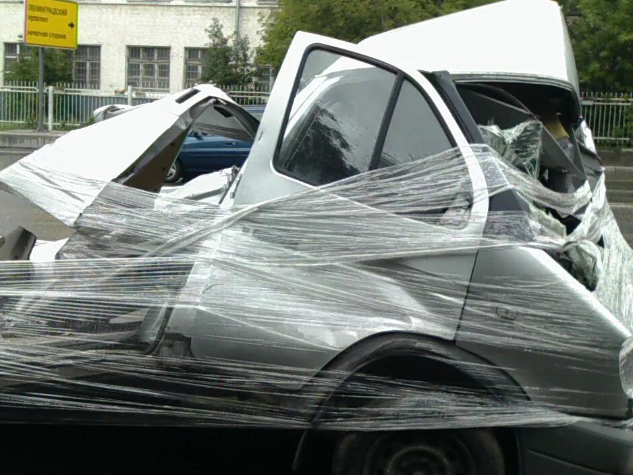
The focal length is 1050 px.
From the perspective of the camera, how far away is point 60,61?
38.2m

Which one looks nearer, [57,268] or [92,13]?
[57,268]

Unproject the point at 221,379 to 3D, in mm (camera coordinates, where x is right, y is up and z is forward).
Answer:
(-366, -545, 4016)

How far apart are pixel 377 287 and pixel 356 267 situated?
0.11 meters

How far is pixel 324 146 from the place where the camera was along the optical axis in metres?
4.26

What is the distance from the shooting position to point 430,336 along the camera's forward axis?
3919 millimetres

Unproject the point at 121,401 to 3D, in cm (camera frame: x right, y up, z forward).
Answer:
(-77, -65, 412)

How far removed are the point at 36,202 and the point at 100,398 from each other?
864mm

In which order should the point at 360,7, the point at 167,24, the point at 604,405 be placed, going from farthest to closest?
the point at 167,24 > the point at 360,7 > the point at 604,405

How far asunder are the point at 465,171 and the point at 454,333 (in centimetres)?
61

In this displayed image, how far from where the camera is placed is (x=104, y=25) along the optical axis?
40.9 metres

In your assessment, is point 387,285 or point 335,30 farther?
point 335,30

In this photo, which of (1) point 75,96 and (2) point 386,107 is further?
(1) point 75,96

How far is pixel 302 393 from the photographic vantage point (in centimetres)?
395

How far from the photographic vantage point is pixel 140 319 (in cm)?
412

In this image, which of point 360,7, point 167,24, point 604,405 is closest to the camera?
point 604,405

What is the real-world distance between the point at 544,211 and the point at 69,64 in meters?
36.4

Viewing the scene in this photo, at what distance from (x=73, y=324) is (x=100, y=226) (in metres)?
0.41

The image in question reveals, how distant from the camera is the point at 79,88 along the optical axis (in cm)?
3975

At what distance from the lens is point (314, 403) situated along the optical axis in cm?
394

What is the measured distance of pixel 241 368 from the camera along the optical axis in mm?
3984

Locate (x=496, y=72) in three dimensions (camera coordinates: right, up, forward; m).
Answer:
(0.78, 0.72, 4.68)

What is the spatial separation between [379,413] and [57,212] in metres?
1.54
